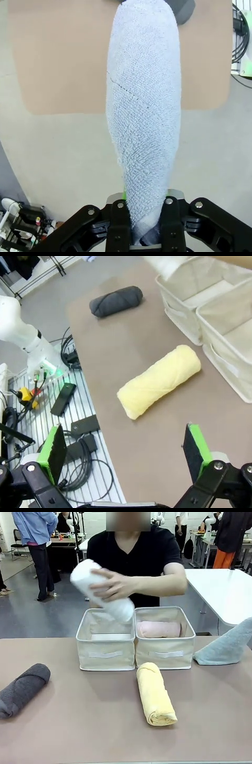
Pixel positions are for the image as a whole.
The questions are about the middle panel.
Query: Grasp planning: width of the yellow roll @ <159, 381>?
a. 45 mm
b. 76 mm
c. 218 mm
d. 129 mm
Result: b. 76 mm
Query: how long the yellow roll @ <159, 381> is?
a. 1033 mm
b. 218 mm
c. 100 mm
d. 475 mm
Result: b. 218 mm
Query: Checking: how far is the yellow roll @ <159, 381> from my camera right now?
a. 56 mm
b. 246 mm
c. 518 mm
d. 117 mm
Result: c. 518 mm
